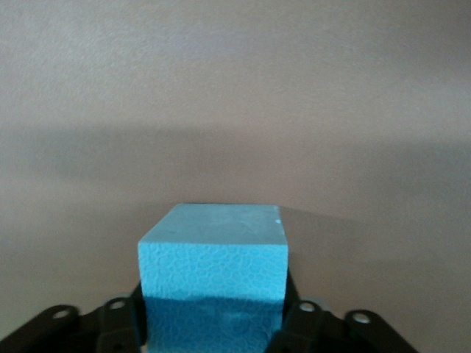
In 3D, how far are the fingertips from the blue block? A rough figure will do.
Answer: 6 cm
